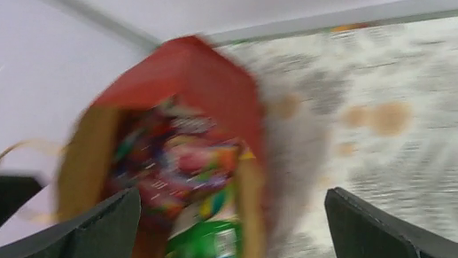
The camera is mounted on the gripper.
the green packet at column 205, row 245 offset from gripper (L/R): Left 1.5 inches.
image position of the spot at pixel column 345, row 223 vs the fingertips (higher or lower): Lower.
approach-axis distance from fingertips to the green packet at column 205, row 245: 4.5 inches.
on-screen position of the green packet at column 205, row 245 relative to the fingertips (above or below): Below.
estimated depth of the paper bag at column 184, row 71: 12.8 inches.
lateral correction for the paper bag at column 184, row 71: Left.
